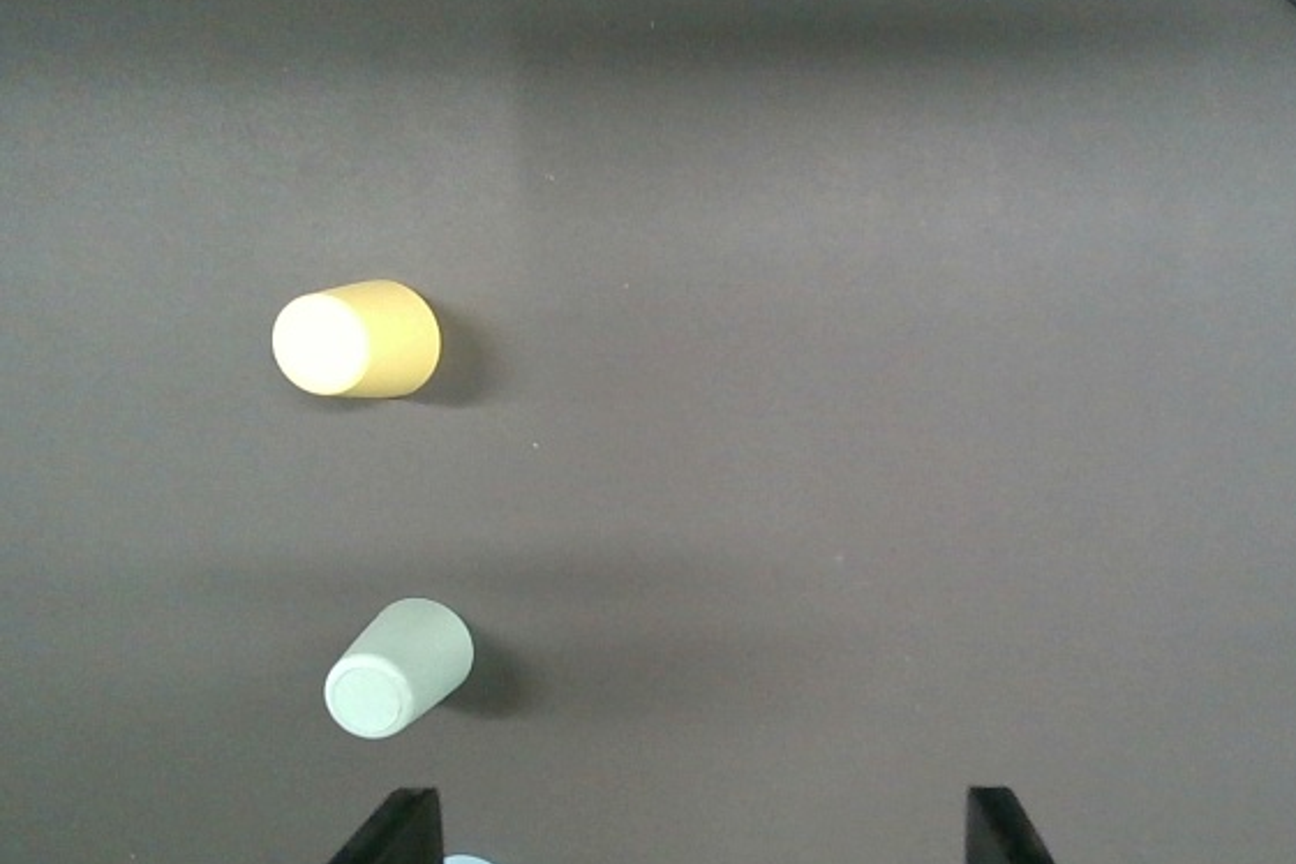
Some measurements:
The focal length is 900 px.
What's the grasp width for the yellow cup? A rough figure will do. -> approximately 0.07 m
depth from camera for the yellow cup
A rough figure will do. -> approximately 0.51 m
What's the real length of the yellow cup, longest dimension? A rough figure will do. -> approximately 0.10 m
